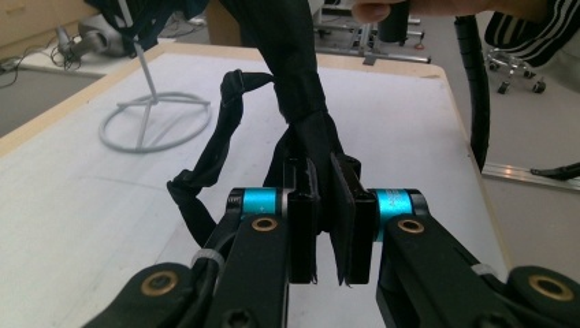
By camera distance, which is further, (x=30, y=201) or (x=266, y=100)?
(x=266, y=100)

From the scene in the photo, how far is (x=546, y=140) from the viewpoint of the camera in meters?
1.30

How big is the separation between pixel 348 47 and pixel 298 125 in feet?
7.82

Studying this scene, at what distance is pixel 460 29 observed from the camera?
10.60 inches

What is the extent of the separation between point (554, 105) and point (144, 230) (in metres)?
2.00

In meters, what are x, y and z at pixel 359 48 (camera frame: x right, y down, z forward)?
(0.481, -0.805, 2.065)

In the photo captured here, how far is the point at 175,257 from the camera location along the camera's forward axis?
234 mm

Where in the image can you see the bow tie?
(301, 89)

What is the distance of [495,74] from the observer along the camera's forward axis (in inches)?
71.29

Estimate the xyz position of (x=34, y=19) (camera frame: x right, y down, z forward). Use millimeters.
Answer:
(-1929, -1090, 2232)

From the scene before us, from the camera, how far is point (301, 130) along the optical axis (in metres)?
0.09

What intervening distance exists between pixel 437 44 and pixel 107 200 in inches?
101.91

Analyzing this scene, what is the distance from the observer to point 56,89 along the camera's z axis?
5.980ft

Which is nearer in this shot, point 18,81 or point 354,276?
point 354,276

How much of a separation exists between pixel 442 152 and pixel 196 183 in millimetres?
292

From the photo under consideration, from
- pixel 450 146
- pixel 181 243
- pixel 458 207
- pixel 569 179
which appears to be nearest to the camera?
pixel 181 243

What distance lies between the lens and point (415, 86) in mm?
452

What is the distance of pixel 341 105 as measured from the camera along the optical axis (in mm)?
408
